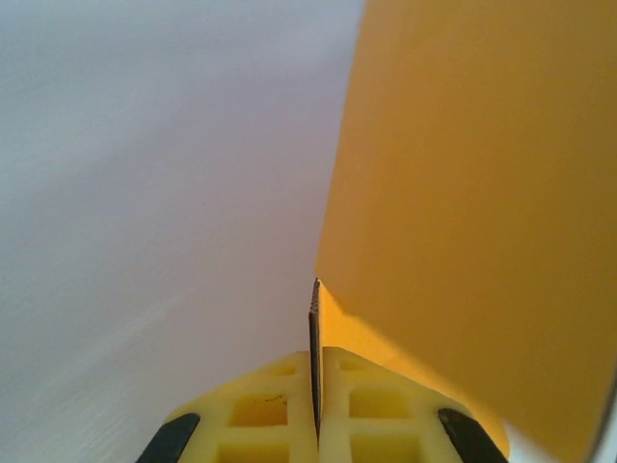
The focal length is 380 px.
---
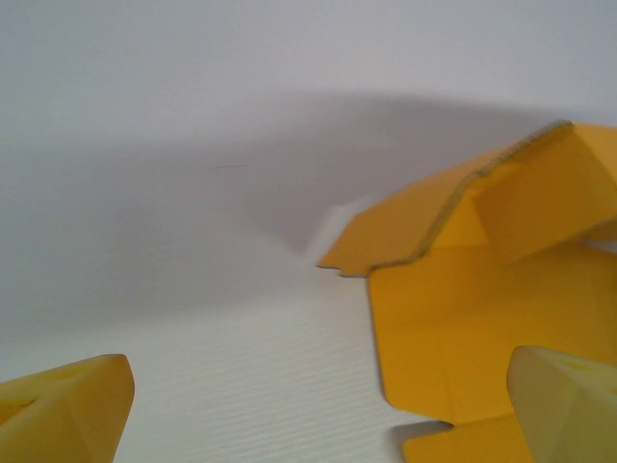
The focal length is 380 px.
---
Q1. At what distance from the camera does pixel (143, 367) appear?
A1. Roughly 17.8 cm

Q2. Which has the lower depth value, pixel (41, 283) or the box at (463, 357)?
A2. Pixel (41, 283)

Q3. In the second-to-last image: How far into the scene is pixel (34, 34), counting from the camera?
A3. Roughly 18.8 cm

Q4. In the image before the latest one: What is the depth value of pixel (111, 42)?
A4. Roughly 20.6 cm

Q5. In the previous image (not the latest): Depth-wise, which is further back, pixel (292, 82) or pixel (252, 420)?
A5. Pixel (292, 82)

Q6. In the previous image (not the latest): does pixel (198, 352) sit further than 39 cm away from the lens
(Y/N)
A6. N

